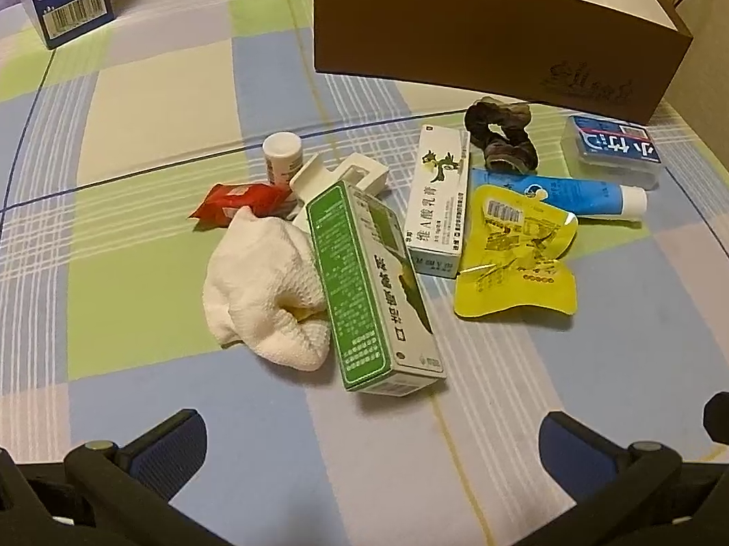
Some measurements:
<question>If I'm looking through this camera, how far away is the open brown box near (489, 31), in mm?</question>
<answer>about 434 millimeters</answer>
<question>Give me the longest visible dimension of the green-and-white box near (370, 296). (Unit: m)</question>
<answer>about 0.139 meters</answer>
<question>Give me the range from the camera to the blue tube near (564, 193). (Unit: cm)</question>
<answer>about 40.7 centimeters</answer>
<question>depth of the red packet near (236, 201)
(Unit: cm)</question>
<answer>about 36.2 centimeters</answer>
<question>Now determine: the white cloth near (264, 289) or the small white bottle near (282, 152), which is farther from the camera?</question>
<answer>the small white bottle</answer>
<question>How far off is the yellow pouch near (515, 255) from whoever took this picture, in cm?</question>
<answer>about 35.8 centimeters</answer>
